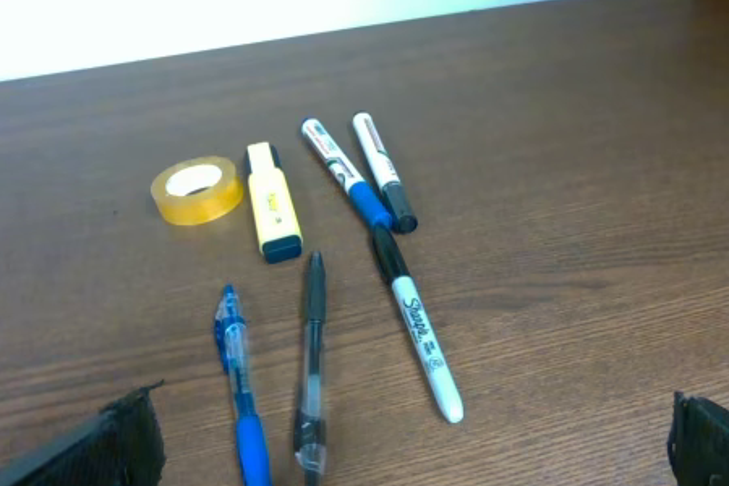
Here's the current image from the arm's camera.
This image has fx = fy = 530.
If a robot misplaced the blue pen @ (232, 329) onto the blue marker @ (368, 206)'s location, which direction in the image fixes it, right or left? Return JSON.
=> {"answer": "left"}
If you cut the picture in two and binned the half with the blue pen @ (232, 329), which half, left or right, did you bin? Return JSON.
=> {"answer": "left"}
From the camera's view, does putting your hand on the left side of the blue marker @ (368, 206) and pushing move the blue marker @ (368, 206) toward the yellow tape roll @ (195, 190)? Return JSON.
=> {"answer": "no"}
